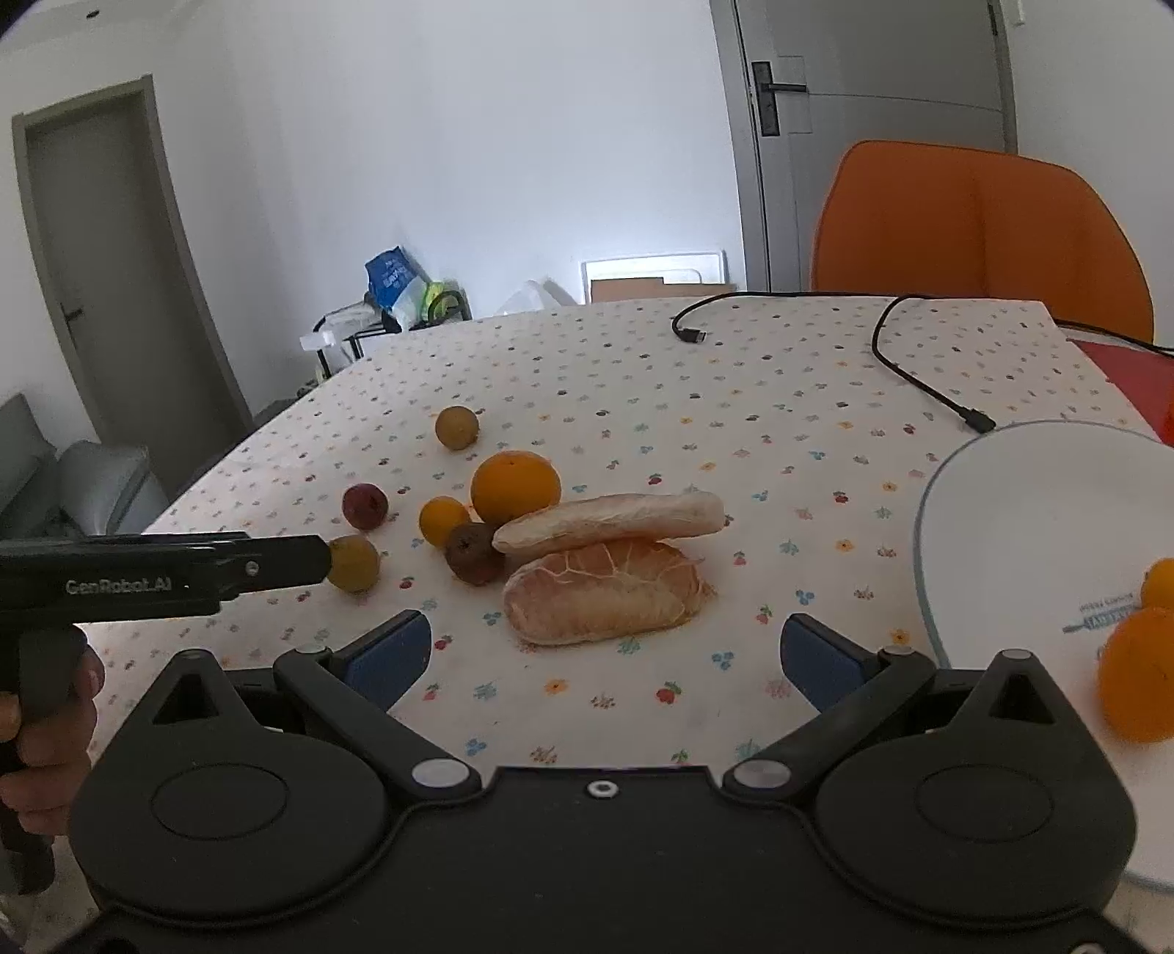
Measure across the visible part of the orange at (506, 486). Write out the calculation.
True span: about 3.8 cm
Edge pixels: (473, 500), (553, 467)
Span in pixels = sqrt((553 - 473)^2 + (500 - 467)^2) = 87 px
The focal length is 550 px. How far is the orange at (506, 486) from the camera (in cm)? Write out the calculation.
Depth = focal length * true span / span in pixels = 550 * 3.8 / 87 = 24.0 cm
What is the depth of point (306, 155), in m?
1.628
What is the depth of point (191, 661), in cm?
7.0
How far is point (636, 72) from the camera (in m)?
1.256
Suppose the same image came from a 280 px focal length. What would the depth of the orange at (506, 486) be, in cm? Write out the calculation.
Depth = focal length * true span / span in pixels = 280 * 3.8 / 87 = 12.2 cm
